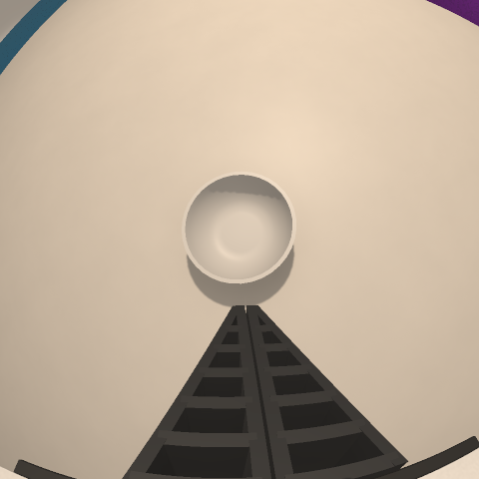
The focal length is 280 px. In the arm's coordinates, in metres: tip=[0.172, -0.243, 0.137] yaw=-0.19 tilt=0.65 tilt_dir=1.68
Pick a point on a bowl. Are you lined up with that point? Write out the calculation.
Bowl: pixel (239, 228)
Where the gripper would land, going straight down: (263, 307)
Error right in the image ≈ -0.020 m
Error up in the image ≈ 0.066 m
Image right, in the arm's axes = (cos(yaw), sin(yaw)) = (cos(-0.19), sin(-0.19)) = (0.982, -0.189)
Image up, in the arm's axes = (-sin(yaw), cos(yaw)) = (0.189, 0.982)
Move = error right × image right + error up × image up = -0.020 × (0.982, -0.189) + 0.066 × (0.189, 0.982) = (-0.007, 0.069) m
Goal = tip + move = (0.172, -0.243) + (-0.007, 0.069) = (0.165, -0.174) m
Length of the move = √((-0.007)² + 0.069²) = 0.069 m
Lined up (within 0.02 m)? 0.069 ≥ 0.02, so no
